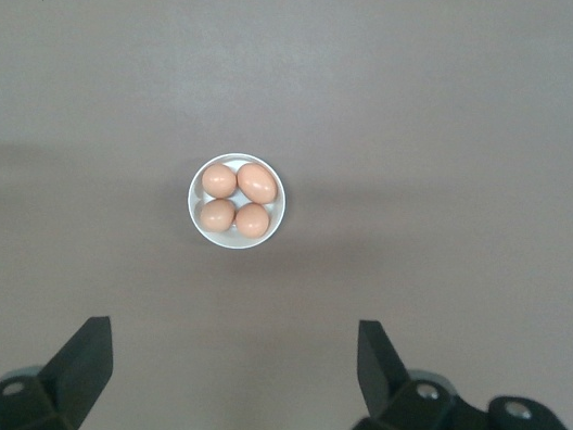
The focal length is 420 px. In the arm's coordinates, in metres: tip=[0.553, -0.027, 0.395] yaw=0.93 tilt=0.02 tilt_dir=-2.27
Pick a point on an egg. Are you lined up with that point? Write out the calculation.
Egg: pixel (257, 186)
Going straight down, the gripper lands at: (260, 193)
Gap right in the image ≈ -0.004 m
Gap up in the image ≈ 0.008 m
Image right, in the arm's axes = (cos(yaw), sin(yaw)) = (cos(0.93), sin(0.93)) = (0.598, 0.802)
Image up, in the arm's axes = (-sin(yaw), cos(yaw)) = (-0.802, 0.598)
Move = gap right · image right + gap up · image up = -0.004 · (0.598, 0.802) + 0.008 · (-0.802, 0.598) = (-0.009, 0.002) m
New position = tip + move = (0.553, -0.027) + (-0.009, 0.002) = (0.544, -0.025) m
Distance to move = √((-0.009)² + 0.002²) = 0.009 m
Lined up (within 0.02 m)? 0.009 < 0.02, so yes
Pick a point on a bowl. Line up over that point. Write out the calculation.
Bowl: pixel (231, 238)
Going straight down, the gripper lands at: (260, 193)
Gap right in the image ≈ -0.038 m
Gap up in the image ≈ -0.058 m
Image right, in the arm's axes = (cos(yaw), sin(yaw)) = (cos(0.93), sin(0.93)) = (0.598, 0.802)
Image up, in the arm's axes = (-sin(yaw), cos(yaw)) = (-0.802, 0.598)
Move = gap right · image right + gap up · image up = -0.038 · (0.598, 0.802) + (-0.058) · (-0.802, 0.598) = (0.024, -0.065) m
New position = tip + move = (0.553, -0.027) + (0.024, -0.065) = (0.577, -0.092) m
Distance to move = √(0.024² + (-0.065)²) = 0.069 m
Lined up before the move (within 0.02 m)? 0.069 ≥ 0.02, so no
